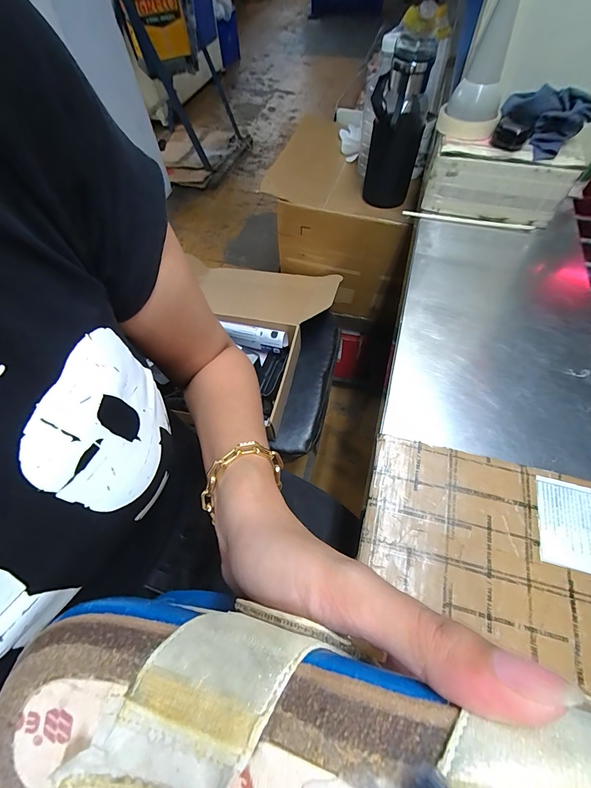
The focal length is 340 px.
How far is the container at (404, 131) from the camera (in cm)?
62.4
